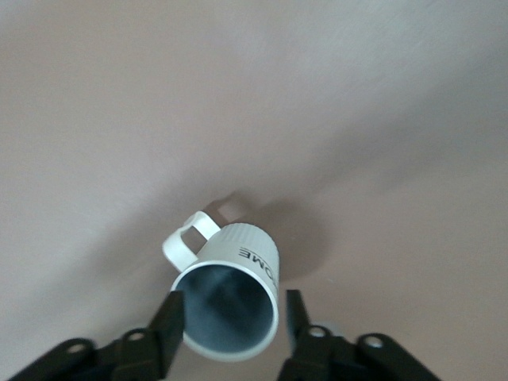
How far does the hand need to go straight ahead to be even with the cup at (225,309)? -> 72 millimeters more.
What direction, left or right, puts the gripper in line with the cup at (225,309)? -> Left!
